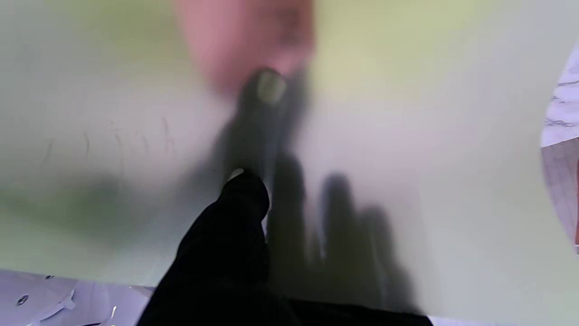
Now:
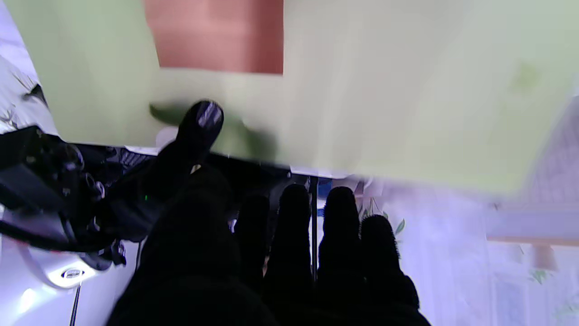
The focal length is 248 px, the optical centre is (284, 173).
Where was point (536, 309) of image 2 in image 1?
out of view
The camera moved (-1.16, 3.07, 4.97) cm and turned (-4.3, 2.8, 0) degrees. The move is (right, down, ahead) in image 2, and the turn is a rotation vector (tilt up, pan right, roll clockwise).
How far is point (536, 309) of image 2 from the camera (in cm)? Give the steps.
In image 1: out of view, so can't triangulate
Depth ≈ 37.8 cm
